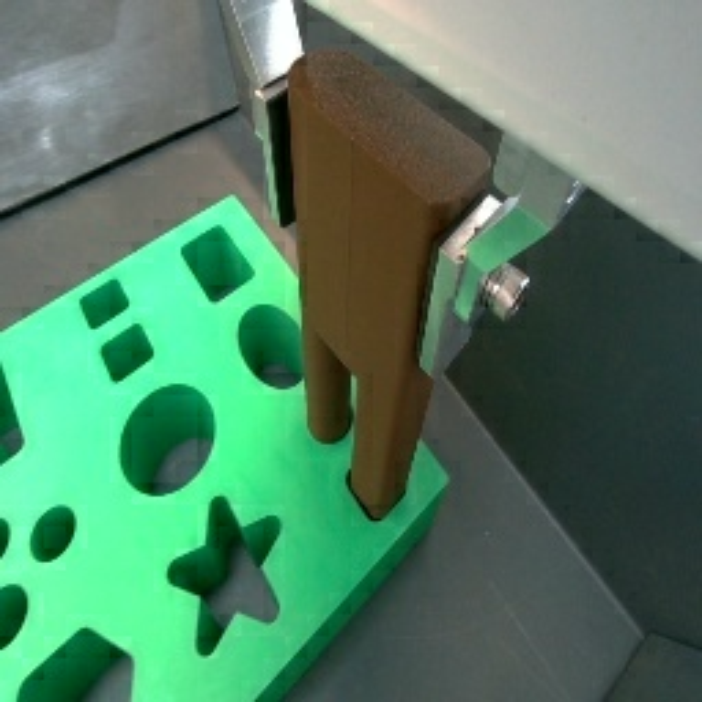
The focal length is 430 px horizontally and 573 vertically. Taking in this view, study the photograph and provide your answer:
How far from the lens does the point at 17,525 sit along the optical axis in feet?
0.705

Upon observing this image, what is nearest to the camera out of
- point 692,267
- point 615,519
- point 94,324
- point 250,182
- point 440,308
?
point 440,308

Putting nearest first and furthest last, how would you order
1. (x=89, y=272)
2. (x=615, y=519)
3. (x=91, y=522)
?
(x=91, y=522)
(x=615, y=519)
(x=89, y=272)

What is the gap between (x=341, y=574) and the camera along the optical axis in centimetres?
20.7

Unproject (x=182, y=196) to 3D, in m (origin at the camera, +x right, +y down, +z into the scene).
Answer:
(-0.154, -0.112, 0.409)

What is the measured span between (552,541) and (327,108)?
9.56 inches

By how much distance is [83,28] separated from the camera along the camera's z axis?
411 mm

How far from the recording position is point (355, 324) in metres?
0.152

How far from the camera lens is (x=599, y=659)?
9.27 inches

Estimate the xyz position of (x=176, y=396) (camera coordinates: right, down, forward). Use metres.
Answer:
(-0.101, 0.021, 0.260)

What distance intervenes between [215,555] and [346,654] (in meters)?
0.083

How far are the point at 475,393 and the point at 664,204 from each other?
0.808ft

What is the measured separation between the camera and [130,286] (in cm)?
28.9

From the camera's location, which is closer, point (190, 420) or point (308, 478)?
point (308, 478)

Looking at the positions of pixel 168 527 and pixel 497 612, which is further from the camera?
pixel 497 612

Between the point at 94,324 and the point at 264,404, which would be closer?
the point at 264,404

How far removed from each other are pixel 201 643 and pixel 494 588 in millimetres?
165

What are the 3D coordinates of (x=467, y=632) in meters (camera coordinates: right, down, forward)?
(0.071, 0.120, 0.241)

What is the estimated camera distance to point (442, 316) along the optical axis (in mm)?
118

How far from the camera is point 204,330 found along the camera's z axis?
273mm

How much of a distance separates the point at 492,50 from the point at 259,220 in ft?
1.123

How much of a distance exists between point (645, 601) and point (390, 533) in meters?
0.151

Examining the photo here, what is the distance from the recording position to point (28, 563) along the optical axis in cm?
20.6
